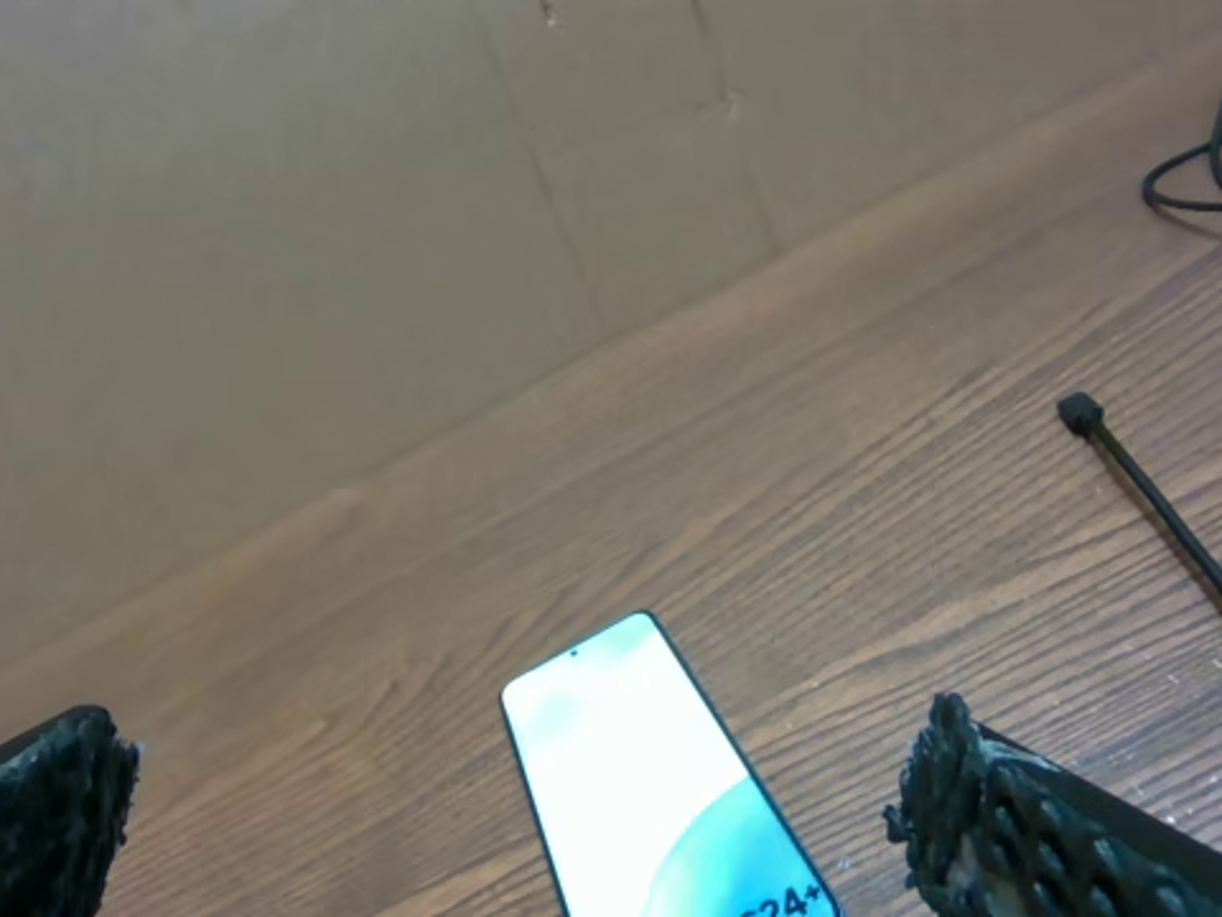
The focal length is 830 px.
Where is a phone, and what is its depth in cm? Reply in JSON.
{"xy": [670, 841], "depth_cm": 26.3}
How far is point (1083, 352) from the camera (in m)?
0.385
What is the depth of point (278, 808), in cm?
36.8
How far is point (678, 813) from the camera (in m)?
0.270
